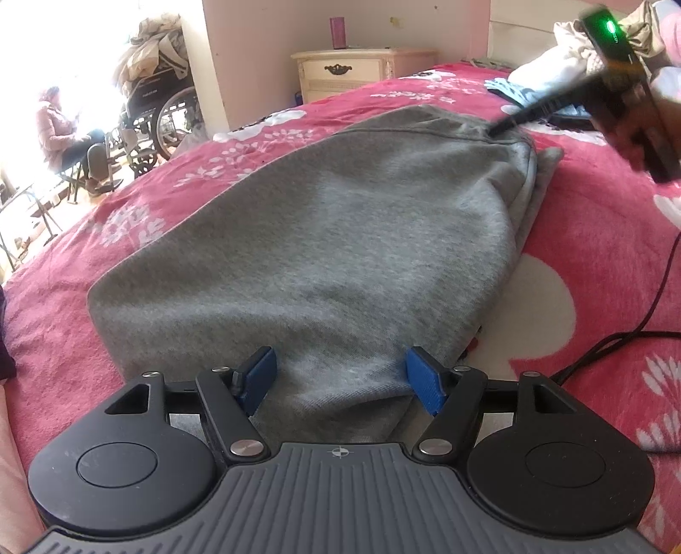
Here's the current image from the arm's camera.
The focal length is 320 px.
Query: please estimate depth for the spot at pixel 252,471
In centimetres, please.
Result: around 5.1 cm
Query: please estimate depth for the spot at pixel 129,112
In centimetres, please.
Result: around 127.9 cm
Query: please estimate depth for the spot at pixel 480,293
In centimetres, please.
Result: around 16.5 cm
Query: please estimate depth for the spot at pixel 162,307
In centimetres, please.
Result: around 17.8 cm
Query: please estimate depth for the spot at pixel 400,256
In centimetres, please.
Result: around 19.8 cm
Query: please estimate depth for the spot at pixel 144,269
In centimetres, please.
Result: around 18.8 cm
